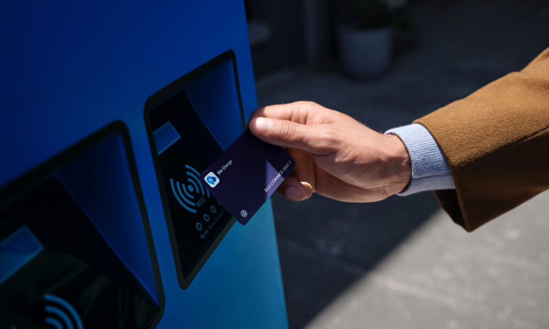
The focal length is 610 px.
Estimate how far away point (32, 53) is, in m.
0.328
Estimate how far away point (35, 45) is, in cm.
32.9
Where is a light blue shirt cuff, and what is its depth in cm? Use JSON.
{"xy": [424, 160], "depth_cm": 60.0}
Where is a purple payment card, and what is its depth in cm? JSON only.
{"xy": [247, 175], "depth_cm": 47.3}
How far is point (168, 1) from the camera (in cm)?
39.7
